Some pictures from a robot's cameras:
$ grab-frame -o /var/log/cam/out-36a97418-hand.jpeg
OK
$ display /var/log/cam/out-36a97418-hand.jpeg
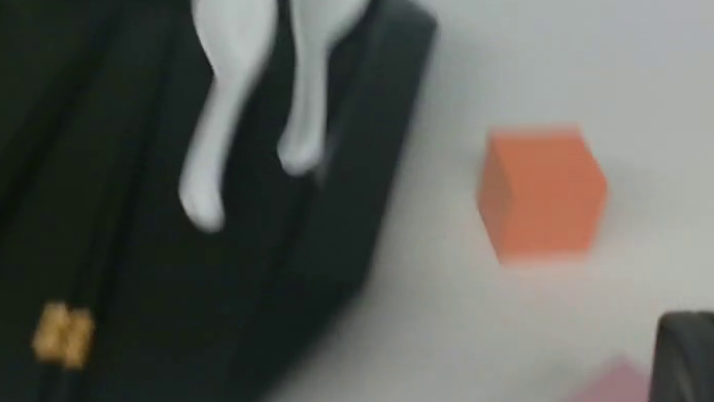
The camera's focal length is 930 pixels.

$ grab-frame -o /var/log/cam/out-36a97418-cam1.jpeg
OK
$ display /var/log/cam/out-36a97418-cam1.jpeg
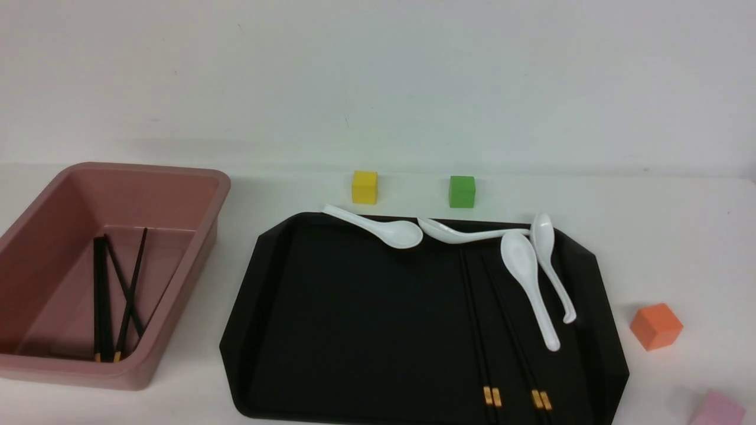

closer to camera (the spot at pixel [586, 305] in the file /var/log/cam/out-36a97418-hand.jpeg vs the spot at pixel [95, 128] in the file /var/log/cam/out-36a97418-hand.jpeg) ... The spot at pixel [586, 305] in the file /var/log/cam/out-36a97418-hand.jpeg.
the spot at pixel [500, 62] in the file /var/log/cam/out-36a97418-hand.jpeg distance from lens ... 44.7cm.
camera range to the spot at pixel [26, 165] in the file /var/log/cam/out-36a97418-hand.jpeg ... 36.2cm.
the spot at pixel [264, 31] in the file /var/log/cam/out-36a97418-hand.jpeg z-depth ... 41.7cm.
